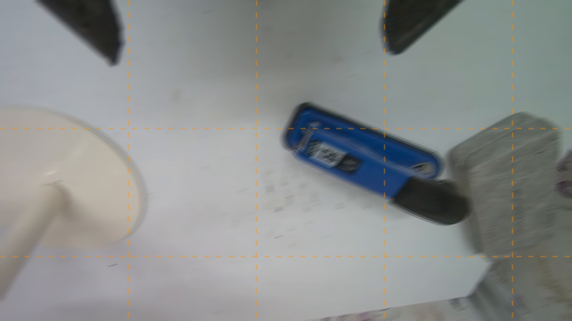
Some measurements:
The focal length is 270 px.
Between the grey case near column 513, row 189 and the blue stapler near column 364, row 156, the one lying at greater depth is the grey case.
